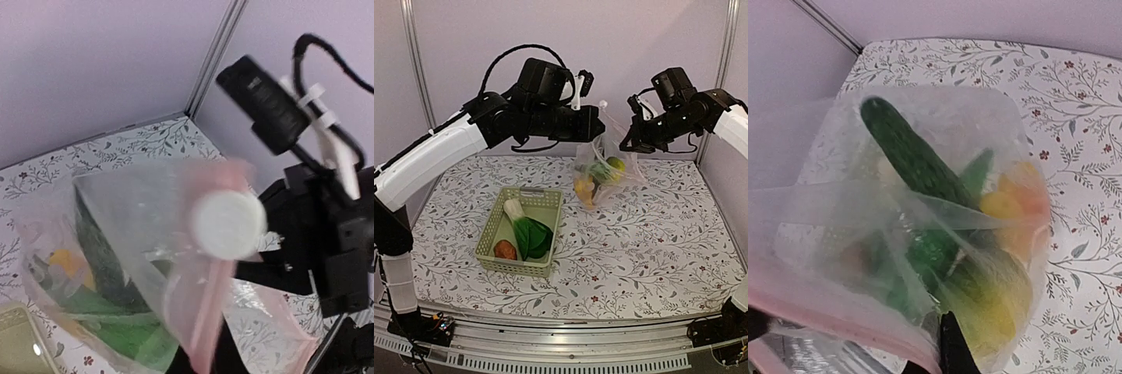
Of the point at (346, 325) and the point at (186, 346), the camera is closer to the point at (186, 346).
Measured from the camera, the point at (180, 25) is 53.1 centimetres away.
The point at (96, 107) appears at a camera distance of 57.9 centimetres.
Along the camera's viewing axis, the point at (284, 113) is 11.6 centimetres out.
The camera is separated from the point at (353, 65) by 43.0 centimetres.
A string stretched from the point at (346, 325) to the point at (284, 113) would measure 63.0 centimetres.
